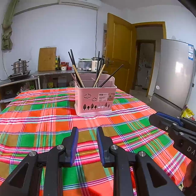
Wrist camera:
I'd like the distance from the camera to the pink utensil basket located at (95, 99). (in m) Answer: 0.329
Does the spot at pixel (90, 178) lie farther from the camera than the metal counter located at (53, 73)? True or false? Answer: false
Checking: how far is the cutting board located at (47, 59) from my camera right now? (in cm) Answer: 134.7
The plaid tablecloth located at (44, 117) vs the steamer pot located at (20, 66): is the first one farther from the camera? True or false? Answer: false
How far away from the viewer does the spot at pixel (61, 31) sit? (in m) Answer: 1.305
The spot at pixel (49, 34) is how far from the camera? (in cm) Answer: 122.8
